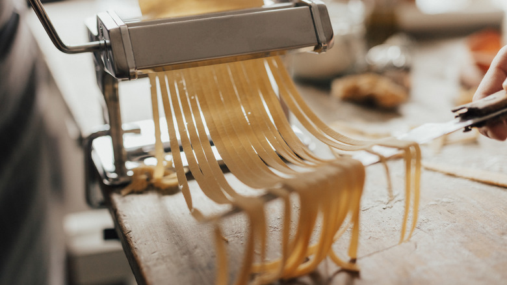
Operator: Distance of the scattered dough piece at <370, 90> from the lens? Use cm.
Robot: 103.0 centimeters
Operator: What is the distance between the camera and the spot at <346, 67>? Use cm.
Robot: 113.5 centimeters
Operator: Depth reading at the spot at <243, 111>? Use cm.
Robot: 76.6 centimeters
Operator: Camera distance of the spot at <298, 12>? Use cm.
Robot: 76.0 centimeters
